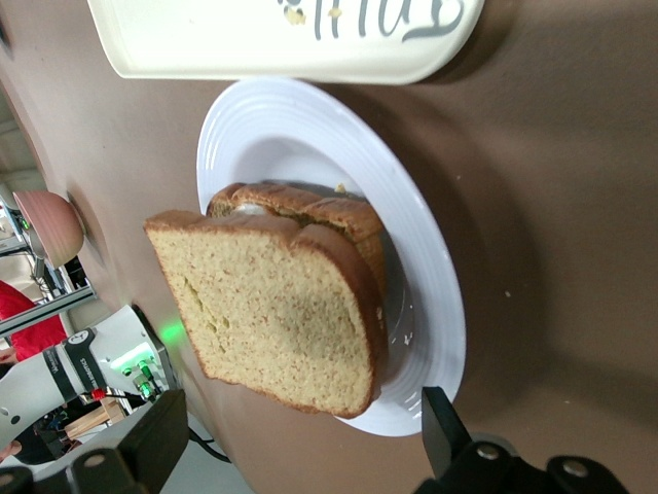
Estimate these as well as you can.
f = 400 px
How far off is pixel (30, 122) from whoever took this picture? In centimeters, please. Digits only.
98.5
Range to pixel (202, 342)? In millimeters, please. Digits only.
250
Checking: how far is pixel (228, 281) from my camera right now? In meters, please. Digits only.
0.207
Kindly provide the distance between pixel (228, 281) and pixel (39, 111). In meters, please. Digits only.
0.893
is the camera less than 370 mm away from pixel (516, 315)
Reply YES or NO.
YES
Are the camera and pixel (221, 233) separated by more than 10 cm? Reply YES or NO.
YES
